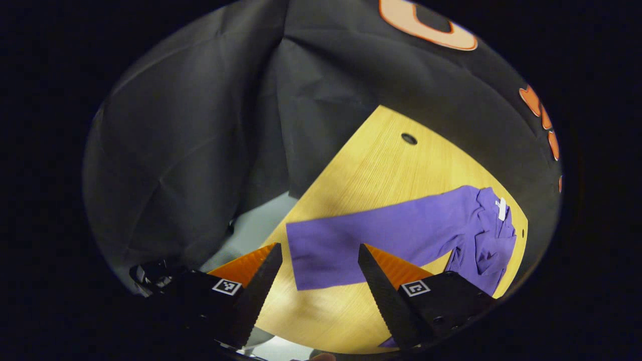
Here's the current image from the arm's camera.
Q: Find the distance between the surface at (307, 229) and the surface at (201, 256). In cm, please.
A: roughly 71.6 cm
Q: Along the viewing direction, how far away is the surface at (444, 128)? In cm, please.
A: The surface at (444, 128) sits about 40.4 cm away.
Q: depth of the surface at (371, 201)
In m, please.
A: Estimated at 0.296 m.
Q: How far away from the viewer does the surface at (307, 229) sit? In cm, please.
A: Somewhere near 25.2 cm.
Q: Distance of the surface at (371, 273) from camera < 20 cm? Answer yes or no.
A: yes
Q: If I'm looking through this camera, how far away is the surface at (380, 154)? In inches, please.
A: That's 14.4 in.
